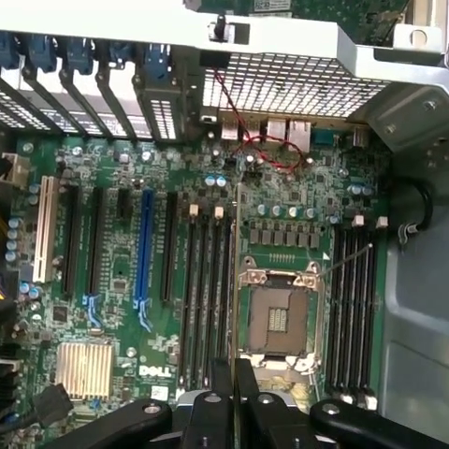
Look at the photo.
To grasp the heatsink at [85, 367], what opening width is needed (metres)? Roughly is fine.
About 0.05m, judging by the image.
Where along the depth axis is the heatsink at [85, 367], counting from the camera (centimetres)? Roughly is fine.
Estimated at 30cm.
